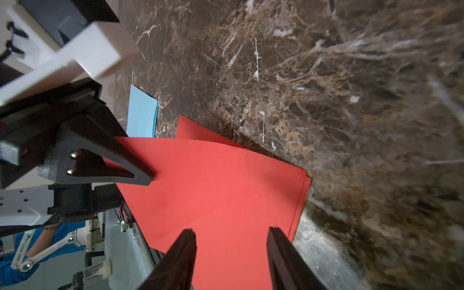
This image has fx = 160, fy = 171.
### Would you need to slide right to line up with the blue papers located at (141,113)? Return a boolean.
false

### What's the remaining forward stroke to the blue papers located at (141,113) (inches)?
11.0in

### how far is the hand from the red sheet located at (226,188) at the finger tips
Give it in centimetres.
5.7cm

